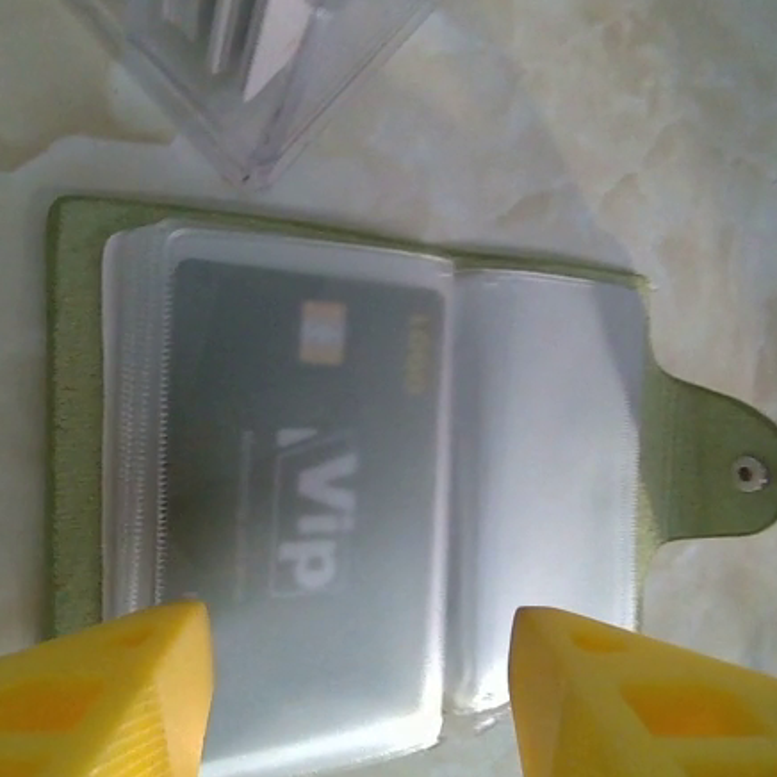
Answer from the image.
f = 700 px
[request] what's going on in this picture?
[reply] a green card wallet with clear plastic sleeves lies open on a marbled surface, with a dark card in one sleeve, a clear plastic container nearby and two yellow gripper fingers at the bottom.
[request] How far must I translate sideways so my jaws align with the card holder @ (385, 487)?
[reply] 0.5 cm to the right
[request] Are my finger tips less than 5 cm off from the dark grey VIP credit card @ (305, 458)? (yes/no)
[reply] yes
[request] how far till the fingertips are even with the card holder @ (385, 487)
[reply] around 4.4 cm
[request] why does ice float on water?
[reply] ice floats because it's less dense than liquid water.
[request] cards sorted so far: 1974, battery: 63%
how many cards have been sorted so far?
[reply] 1974 cards have been sorted so far.
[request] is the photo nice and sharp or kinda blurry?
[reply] it's kinda blurry, with soft details and some glare on the plastic.
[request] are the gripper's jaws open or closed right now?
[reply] they're open, with a clear gap between them.
